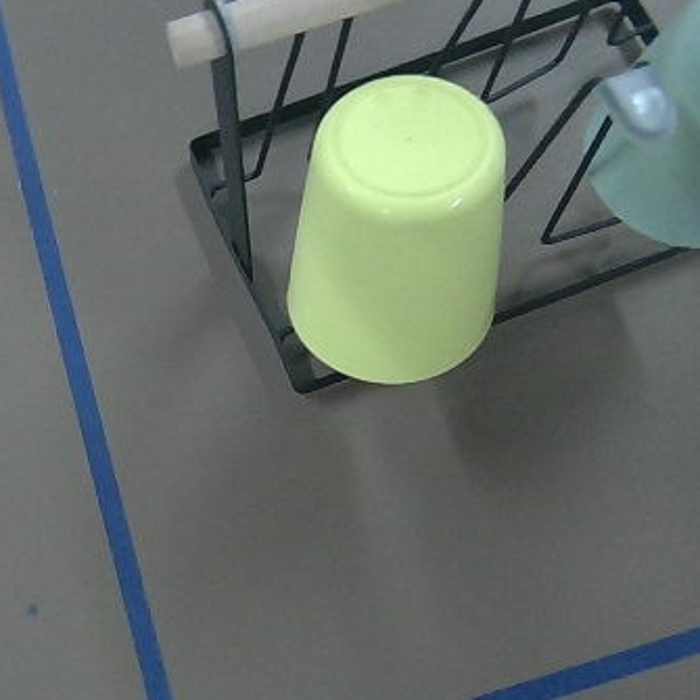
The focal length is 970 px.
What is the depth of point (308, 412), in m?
0.435
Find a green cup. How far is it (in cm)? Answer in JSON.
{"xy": [398, 253], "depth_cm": 29.5}
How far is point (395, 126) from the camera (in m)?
0.293
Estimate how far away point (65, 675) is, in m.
0.413
